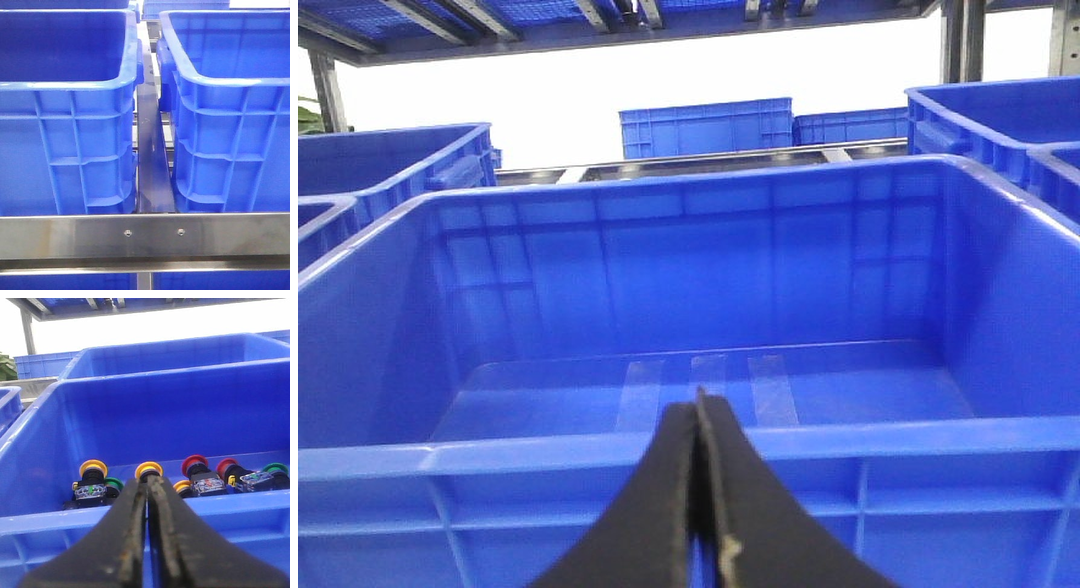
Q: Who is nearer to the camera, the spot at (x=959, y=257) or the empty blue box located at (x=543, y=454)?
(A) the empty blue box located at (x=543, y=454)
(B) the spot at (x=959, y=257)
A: A
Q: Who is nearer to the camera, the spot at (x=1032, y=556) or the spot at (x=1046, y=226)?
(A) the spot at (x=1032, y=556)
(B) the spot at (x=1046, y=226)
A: A
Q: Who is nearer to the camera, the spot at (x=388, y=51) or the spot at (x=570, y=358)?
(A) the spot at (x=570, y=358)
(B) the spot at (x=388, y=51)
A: A
